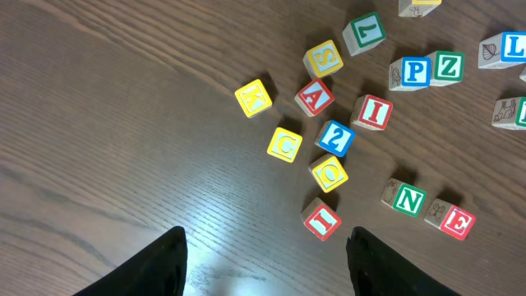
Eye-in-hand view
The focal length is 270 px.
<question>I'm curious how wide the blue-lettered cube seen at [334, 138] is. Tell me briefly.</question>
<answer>Somewhere near 3.3 centimetres.</answer>
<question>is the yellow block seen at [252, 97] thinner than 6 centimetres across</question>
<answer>yes</answer>
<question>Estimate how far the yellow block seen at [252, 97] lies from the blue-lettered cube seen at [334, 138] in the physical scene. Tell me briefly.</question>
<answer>9.5 centimetres or so.</answer>
